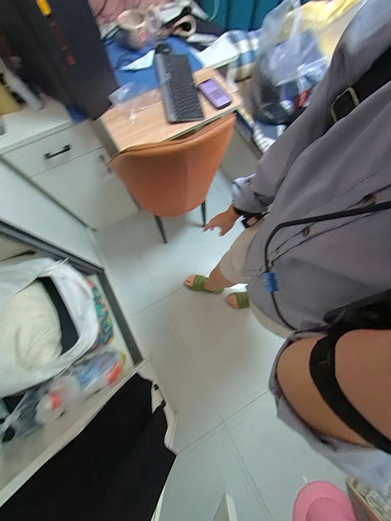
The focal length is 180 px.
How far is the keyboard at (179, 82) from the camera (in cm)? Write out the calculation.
Opposite edges: (169, 49), (186, 122)
Real size across the view ≈ 29.5 cm
Apparent size = √((186 − 169)² + (122 − 49)²) = 75 px
Depth = focal length × real size / apparent size = 180 × 29.5 / 75 = 70.8 cm
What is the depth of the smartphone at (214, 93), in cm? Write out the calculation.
Opposite edges: (203, 81), (226, 107)
Real size across the view ≈ 13.4 cm
Apparent size = √((226 − 203)² + (107 − 81)²) = 35 px
Depth = focal length × real size / apparent size = 180 × 13.4 / 35 = 68.9 cm
